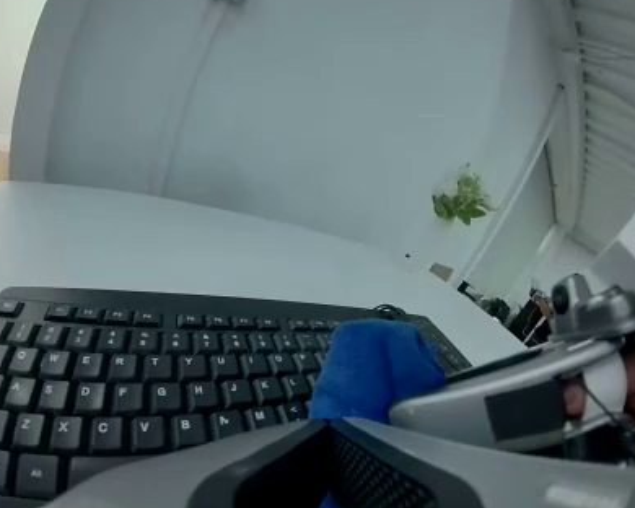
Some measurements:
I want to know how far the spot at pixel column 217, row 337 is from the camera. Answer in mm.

~147 mm

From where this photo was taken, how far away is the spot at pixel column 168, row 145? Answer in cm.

~51.6 cm

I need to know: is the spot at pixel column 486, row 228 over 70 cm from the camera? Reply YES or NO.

YES

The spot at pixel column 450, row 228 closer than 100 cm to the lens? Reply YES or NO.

YES

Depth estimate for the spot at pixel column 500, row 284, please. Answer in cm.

~321.2 cm

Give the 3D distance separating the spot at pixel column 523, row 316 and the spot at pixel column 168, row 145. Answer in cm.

~420.2 cm

